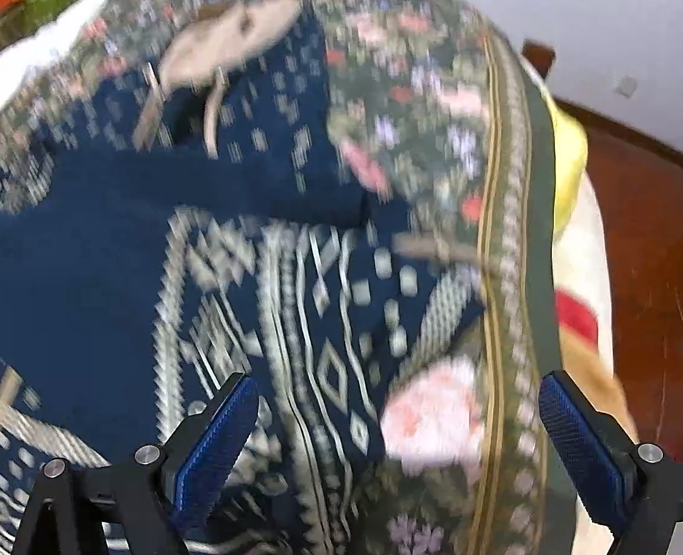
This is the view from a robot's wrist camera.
What depth would a depth sensor at the camera report for the spot at pixel (607,89)?
Answer:
approximately 109.3 cm
Does the gap between the lens and the spot at pixel (396,116) exceed 70 cm? (yes/no)
Answer:
no
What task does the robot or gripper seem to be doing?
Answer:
Handling or folding clothing
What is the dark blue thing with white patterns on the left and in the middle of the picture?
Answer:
It looks like a piece of clothing laid out flat.
I want to know how far the spot at pixel (472,139) is from the camera.
Answer:
approximately 27.3 cm
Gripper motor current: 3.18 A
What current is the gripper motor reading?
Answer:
The gripper motor current reads 3.18 A.
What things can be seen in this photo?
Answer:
A dark blue patterned garment, a floral cloth, some other coloured fabric, a reddish floor, a pale wall and two gripper fingers.
How much further away from here is the reddish wooden floor located at (668,236) than the spot at pixel (394,187)?
Answer:
approximately 72.4 cm
